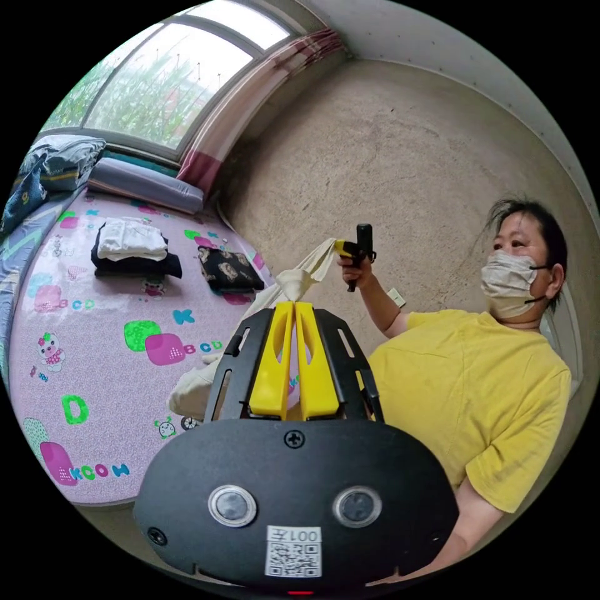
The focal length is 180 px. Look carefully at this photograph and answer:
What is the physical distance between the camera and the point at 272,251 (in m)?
1.381

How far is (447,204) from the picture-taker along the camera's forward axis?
28.64 inches

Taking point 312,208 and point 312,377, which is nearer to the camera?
point 312,377

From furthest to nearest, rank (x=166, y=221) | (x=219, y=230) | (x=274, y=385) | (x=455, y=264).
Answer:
1. (x=219, y=230)
2. (x=166, y=221)
3. (x=455, y=264)
4. (x=274, y=385)

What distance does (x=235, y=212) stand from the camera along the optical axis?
163.7cm

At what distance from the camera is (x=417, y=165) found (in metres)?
0.785

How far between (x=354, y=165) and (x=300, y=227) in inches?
24.71

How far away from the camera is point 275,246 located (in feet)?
4.475

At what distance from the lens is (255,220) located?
4.860 feet

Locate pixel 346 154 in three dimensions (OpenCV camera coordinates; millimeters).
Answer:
(328, -1154, 1026)

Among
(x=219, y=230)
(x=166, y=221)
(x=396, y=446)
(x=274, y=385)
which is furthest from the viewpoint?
(x=219, y=230)

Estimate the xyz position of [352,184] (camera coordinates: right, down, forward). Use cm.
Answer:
(34.2, -84.5, 102.4)

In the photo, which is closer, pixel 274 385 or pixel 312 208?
pixel 274 385

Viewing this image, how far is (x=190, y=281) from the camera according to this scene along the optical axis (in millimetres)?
863

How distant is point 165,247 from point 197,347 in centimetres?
51.0

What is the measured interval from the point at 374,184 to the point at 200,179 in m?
1.594

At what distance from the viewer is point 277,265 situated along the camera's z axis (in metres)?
1.353

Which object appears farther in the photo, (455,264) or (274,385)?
(455,264)

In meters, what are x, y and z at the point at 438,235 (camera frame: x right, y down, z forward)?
(0.773, -0.401, 0.781)

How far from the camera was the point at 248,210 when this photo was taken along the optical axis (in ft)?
5.043

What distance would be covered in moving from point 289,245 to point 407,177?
0.979m

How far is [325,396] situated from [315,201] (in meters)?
1.371

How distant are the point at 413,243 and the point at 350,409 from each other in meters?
1.087
